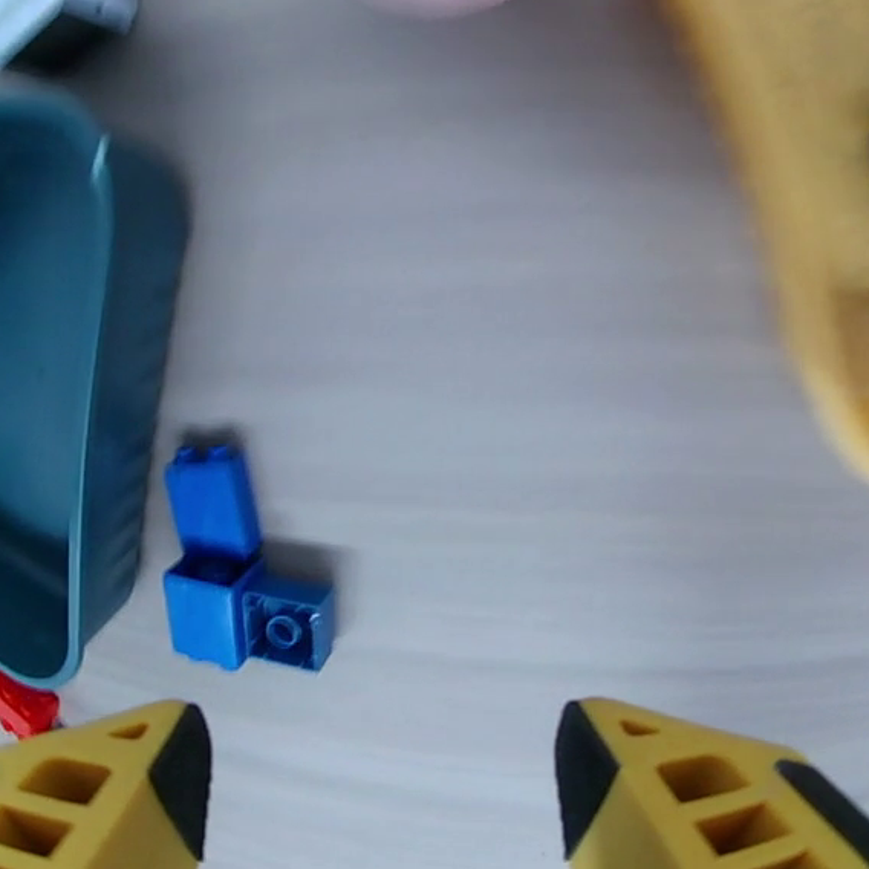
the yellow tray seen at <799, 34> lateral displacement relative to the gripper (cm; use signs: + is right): 13.8
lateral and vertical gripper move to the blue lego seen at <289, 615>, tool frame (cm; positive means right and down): -4.2, 9.0
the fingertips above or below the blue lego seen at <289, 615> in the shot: below
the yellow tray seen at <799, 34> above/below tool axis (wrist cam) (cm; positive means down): -13.2
